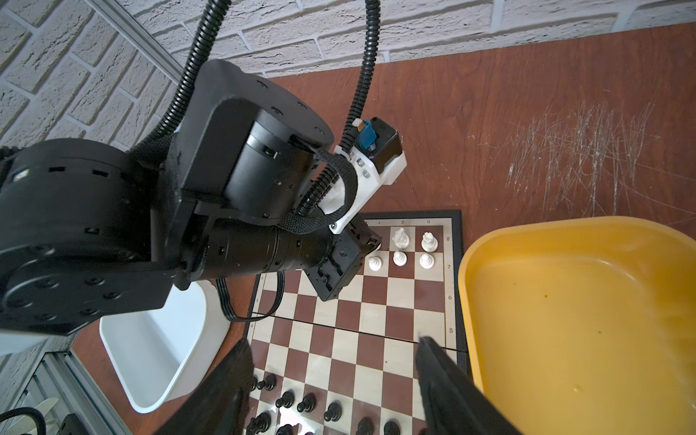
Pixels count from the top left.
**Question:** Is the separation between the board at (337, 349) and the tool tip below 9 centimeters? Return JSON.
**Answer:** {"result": false}

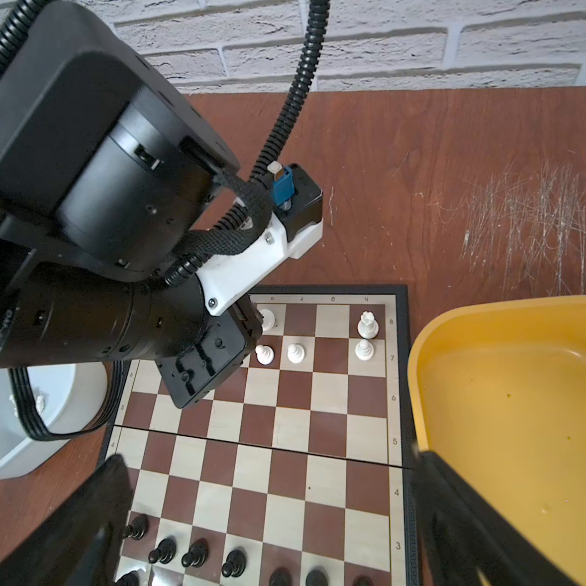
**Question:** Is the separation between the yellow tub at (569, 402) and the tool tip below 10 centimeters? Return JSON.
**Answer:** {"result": false}

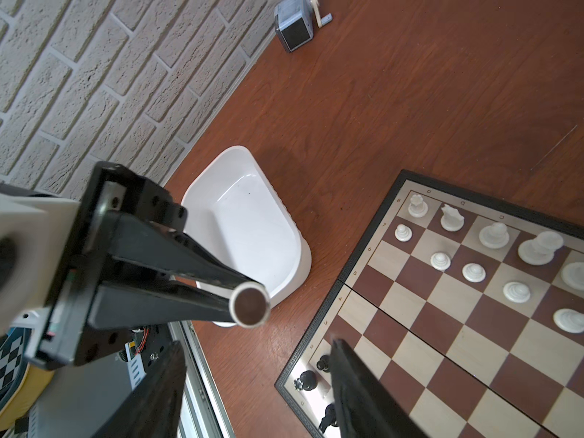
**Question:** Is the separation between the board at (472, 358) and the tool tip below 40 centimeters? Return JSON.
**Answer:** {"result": true}

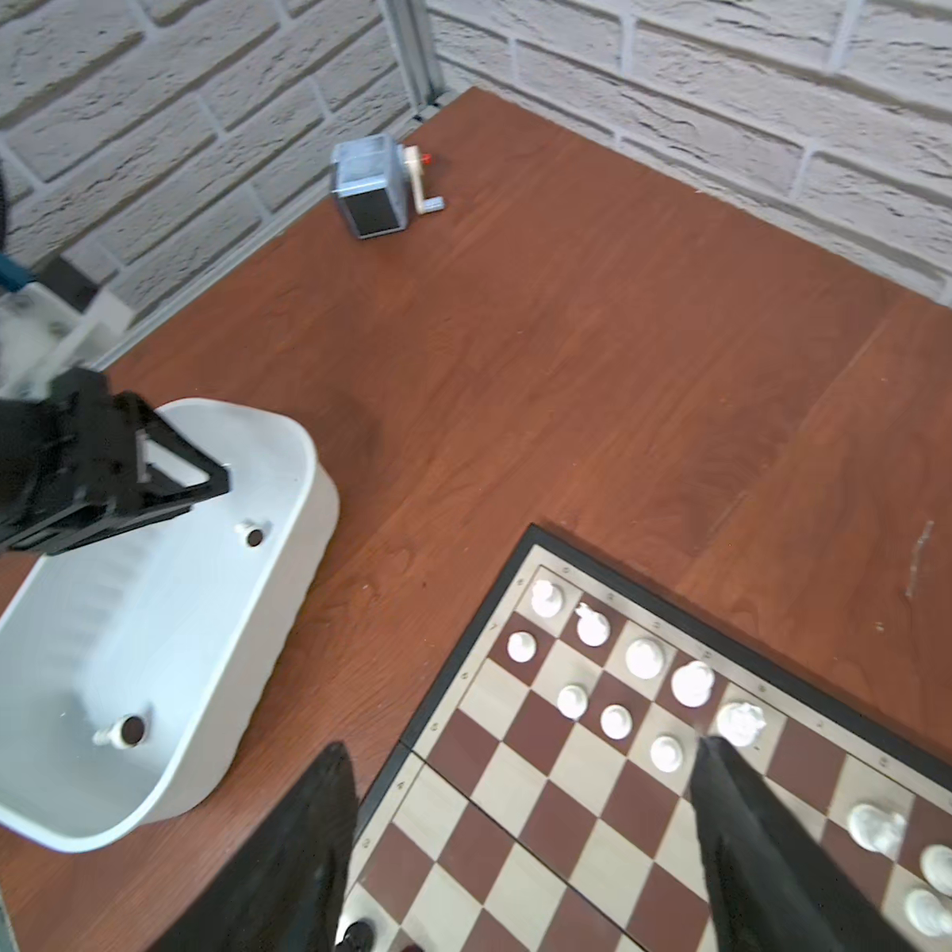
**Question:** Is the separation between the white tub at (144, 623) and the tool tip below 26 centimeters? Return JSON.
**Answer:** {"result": false}

